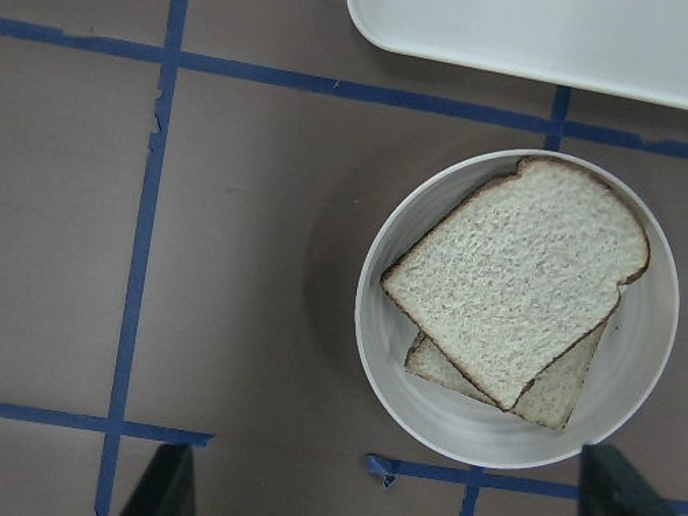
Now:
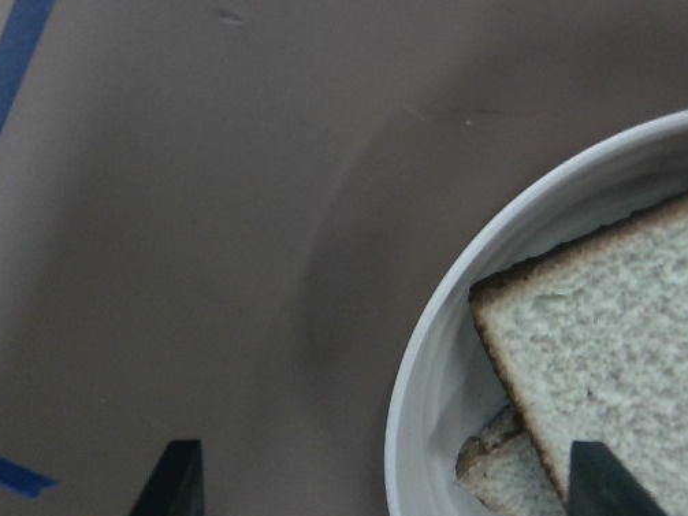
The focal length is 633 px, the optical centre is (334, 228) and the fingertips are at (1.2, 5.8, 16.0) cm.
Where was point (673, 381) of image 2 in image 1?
[475, 288]
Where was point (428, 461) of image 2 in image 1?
[391, 367]
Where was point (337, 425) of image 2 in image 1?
[341, 362]
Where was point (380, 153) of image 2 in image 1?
[319, 227]
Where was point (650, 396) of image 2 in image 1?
[468, 298]
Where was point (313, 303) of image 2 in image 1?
[310, 305]
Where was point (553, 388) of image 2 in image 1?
[426, 309]
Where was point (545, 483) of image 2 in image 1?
[444, 357]
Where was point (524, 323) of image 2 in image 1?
[405, 284]
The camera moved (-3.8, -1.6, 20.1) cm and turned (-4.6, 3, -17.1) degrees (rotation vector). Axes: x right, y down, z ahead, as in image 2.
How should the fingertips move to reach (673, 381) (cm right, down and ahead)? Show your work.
In image 1: (475, 288)
Lens distortion: small
Without the rotation = (475, 288) rotated by (4.6, -3, 17.1) degrees = (424, 271)
Parallax in x = 424 - 673 = -249 px
Pixels from centre = 424 - 334 = 90 px
Depth = (focal length · move right - pixels from centre · move ahead) / parallax = (633 · (-3.8) - 90 · 20.1) / (-249) = (-2405.4 - 1809) / (-249) = -4214.4 / (-249) = 16.9 cm
Right of the camera = (x - centre x) · depth / focal length = (673 - 334) · 16.9 / 633 = 9.1 cm
Down from the camera = (y - centre y) · depth / focal length = (381 - 228) · 16.9 / 633 = 4.1 cm
Offset = (right, down, depth) - fingertips = (9.1, 4.1, 16.9) - (1.2, 5.8, 16.0) = (7.9, -1.7, 0.9) cm
Between the fingers? no
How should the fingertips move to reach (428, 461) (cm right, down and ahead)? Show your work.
In image 1: (391, 367)
Lens distortion: small
Without the rotation = (391, 367) rotated by (4.6, -3, 17.1) degrees = (322, 321)
Parallax in y = 321 - 461 = -140 px
Pixels from centre = 321 - 228 = 93 px
Depth = (focal length · move down - pixels from centre · move ahead) / parallax = (633 · (-1.6) - 93 · 20.1) / (-140) = (-1012.8 - 1869.3) / (-140) = -2882.1 / (-140) = 20.6 cm
Right of the camera = (x - centre x) · depth / focal length = (428 - 334) · 20.6 / 633 = 3.1 cm
Down from the camera = (y - centre y) · depth / focal length = (461 - 228) · 20.6 / 633 = 7.6 cm
Offset = (right, down, depth) - fingertips = (3.1, 7.6, 20.6) - (1.2, 5.8, 16.0) = (1.9, 1.8, 4.6) cm
Between the fingers? no
